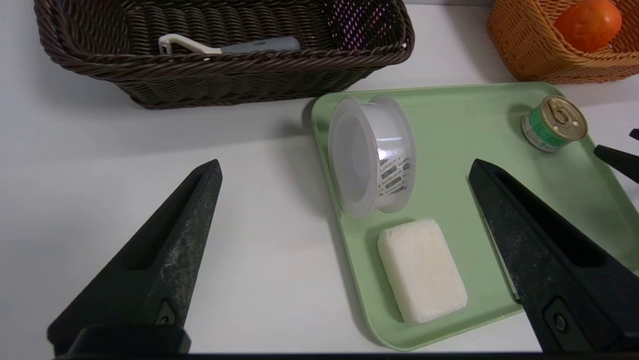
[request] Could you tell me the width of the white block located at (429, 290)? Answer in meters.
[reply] 0.06 meters.
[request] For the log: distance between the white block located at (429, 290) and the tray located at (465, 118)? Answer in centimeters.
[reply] 23 centimeters.
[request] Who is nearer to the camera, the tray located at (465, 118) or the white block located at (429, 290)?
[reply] The white block.
